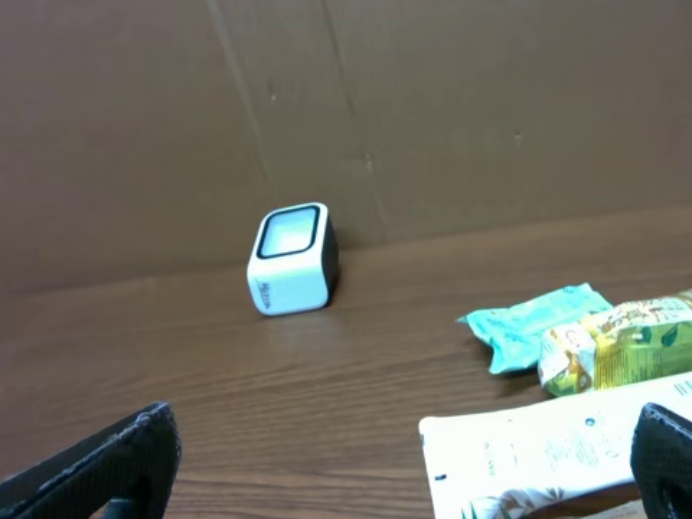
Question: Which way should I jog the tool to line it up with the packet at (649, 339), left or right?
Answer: The packet at (649, 339)? right.

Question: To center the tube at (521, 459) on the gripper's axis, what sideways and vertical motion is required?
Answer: In the gripper frame, pointing the fingers straight at the tube at (521, 459) calls for a shift of 6.5 cm right and 14.1 cm down.

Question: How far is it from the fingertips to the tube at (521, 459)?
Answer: 19.7 cm.

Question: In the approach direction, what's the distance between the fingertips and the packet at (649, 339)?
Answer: 18.2 cm or so.

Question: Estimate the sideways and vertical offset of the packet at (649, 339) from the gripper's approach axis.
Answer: The gripper should go 15.8 cm right and 10.3 cm down.

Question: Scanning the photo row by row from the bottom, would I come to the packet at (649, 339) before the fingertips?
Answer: No.

